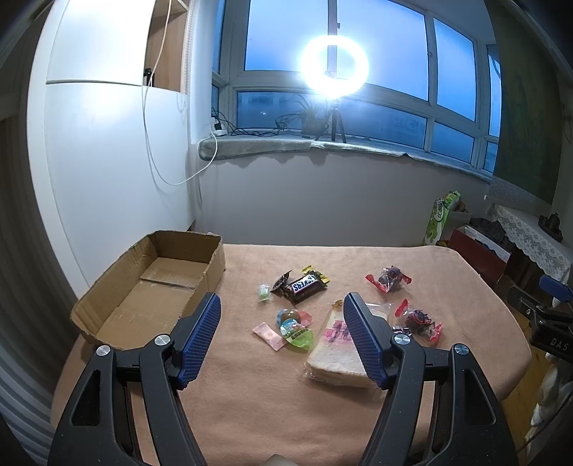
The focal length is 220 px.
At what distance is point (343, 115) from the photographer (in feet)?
4.494

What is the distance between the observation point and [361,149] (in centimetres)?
76.9

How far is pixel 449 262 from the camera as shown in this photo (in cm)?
43.1

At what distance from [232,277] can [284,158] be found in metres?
0.554

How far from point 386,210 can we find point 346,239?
23.0cm

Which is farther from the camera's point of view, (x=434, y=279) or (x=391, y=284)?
(x=434, y=279)

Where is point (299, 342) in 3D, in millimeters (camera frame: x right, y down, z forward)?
(22, 131, 258)

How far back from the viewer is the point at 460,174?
801 millimetres

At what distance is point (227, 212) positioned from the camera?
2.896ft

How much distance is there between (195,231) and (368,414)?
92.1cm

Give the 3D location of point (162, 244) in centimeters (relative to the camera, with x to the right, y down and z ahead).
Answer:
(-24.6, 1.2, 40.4)

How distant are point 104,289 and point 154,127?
1.467 ft

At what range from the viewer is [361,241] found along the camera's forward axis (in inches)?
38.06

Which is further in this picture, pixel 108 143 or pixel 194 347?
pixel 108 143

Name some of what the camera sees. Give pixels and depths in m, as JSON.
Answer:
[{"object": "thin pink sachet", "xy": [269, 333], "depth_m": 0.279}, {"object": "yellow foil packet", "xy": [317, 274], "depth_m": 0.383}, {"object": "small green wrapped candy", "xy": [264, 292], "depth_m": 0.339}, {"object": "open brown corrugated cardboard box", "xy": [118, 305], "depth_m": 0.284}]

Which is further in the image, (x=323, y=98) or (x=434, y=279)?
(x=323, y=98)

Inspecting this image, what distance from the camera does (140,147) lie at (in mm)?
427

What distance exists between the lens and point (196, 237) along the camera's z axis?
39.0cm
